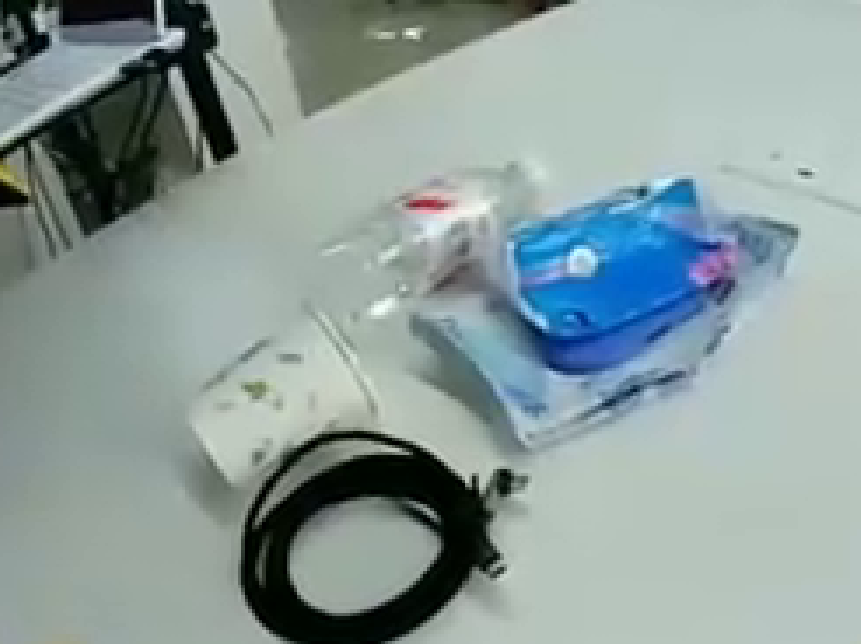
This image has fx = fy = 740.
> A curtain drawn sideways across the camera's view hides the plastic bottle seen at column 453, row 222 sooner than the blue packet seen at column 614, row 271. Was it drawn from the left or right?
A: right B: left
B: left
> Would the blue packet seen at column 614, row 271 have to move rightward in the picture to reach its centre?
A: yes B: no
B: no
